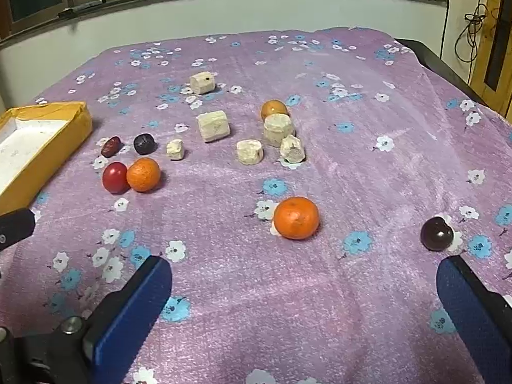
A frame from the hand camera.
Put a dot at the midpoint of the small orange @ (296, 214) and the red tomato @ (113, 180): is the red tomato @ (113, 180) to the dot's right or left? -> Left.
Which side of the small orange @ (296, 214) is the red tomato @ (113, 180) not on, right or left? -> Right.
